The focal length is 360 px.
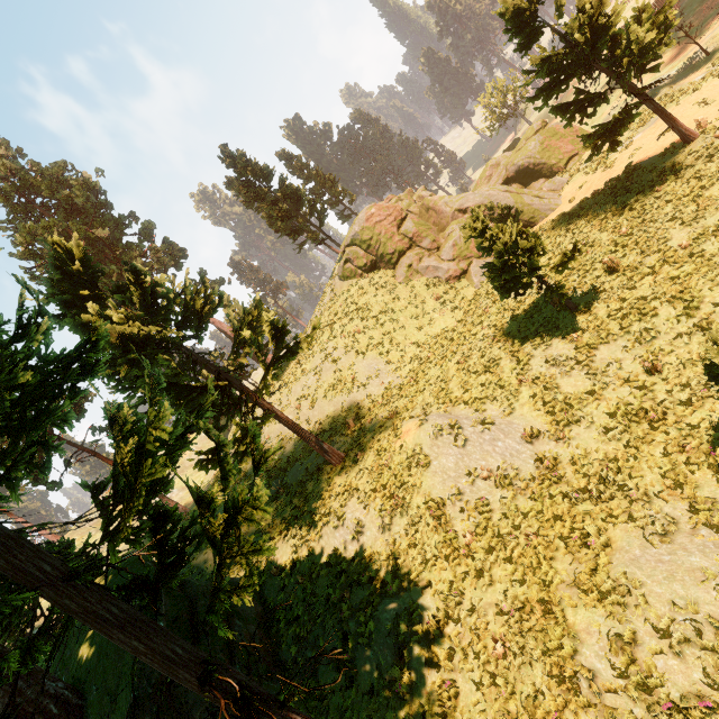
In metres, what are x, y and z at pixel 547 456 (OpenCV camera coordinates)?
(6.15, 3.18, 11.75)

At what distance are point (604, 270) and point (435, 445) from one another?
11060 mm

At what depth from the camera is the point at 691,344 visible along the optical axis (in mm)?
11453

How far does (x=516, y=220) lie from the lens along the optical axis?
78.4 ft

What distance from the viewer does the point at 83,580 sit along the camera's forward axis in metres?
5.70

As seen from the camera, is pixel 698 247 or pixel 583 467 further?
pixel 698 247

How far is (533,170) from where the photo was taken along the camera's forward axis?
104 feet

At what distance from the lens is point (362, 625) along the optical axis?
34.6 feet

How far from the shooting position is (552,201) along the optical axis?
27422 millimetres

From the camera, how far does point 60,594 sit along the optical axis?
571 centimetres

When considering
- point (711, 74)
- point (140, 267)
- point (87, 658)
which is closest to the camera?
point (87, 658)

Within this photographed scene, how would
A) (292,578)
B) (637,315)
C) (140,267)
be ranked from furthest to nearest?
(140,267) → (292,578) → (637,315)

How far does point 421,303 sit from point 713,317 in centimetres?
1736

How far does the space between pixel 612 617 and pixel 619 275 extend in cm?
1345

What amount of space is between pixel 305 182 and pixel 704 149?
43.9 meters

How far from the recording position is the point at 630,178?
19828mm

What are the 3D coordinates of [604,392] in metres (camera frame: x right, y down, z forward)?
(8.36, 1.13, 12.25)

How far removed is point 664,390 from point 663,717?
27.7ft

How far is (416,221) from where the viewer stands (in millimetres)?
28906

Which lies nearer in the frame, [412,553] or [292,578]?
[412,553]

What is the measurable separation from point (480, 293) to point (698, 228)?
11565mm

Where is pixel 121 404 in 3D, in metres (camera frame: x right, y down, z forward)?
(-5.75, 1.10, 8.70)

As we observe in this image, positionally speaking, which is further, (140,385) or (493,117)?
(493,117)
